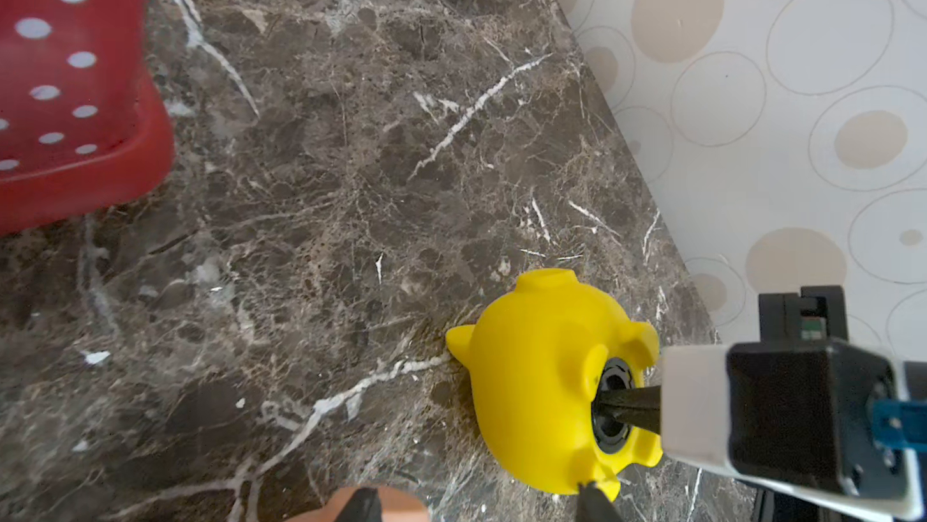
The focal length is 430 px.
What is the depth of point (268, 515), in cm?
19.4
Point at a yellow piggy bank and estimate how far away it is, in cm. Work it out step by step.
Position in the image: (553, 333)
Endpoints: (489, 447), (648, 324)
Span in the image = sqrt((648 - 489)**2 + (447 - 324)**2) = 201 px
Real span ~ 10.9 cm
Depth = focal length * real span / span in the image = 430 * 10.9 / 201 = 23.3 cm
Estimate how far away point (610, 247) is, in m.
0.452
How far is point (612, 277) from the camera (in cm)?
43.9
